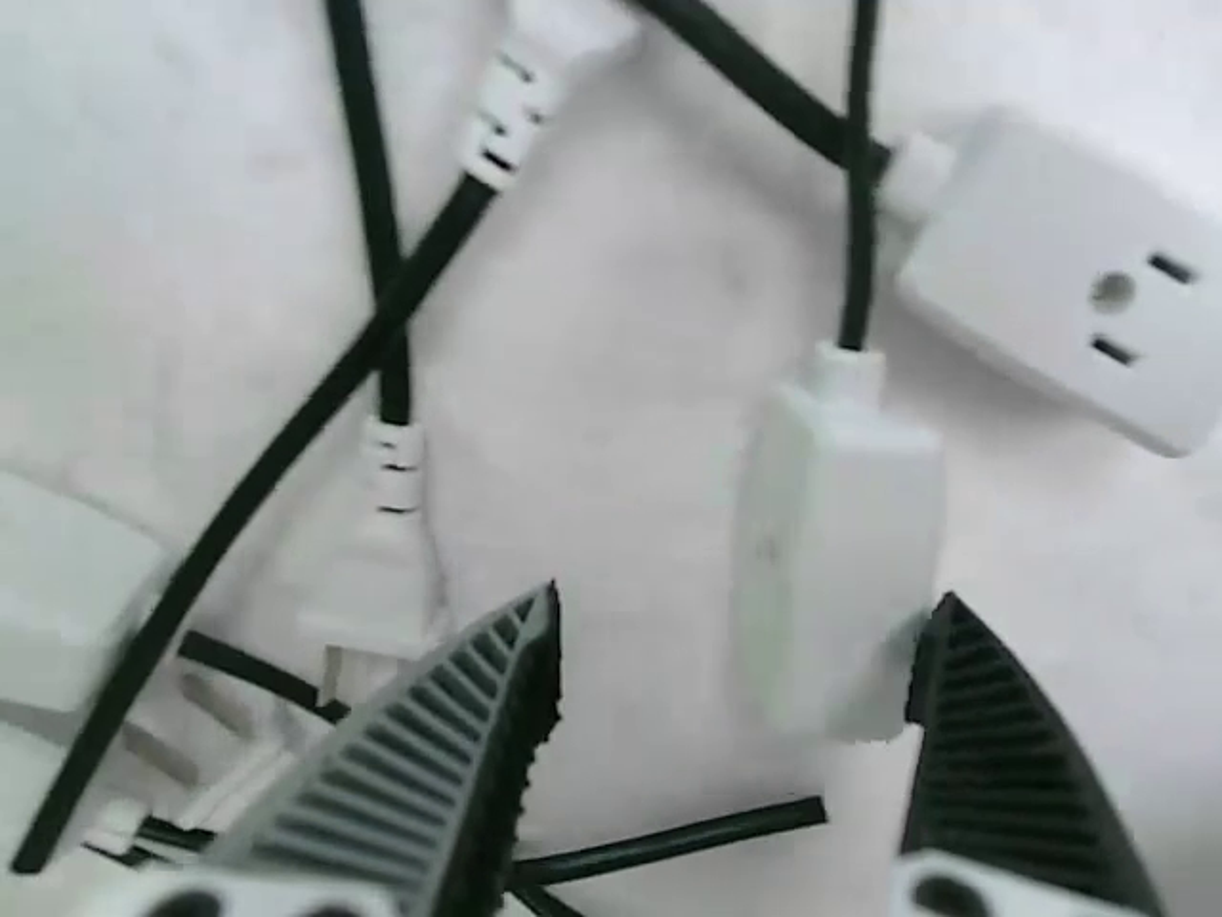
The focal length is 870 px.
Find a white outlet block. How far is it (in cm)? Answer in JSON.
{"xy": [837, 558], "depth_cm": 11.6}
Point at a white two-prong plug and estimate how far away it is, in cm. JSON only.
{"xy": [375, 597], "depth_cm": 13.8}
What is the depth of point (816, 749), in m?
0.157
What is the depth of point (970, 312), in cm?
10.9
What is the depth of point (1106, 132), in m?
0.109
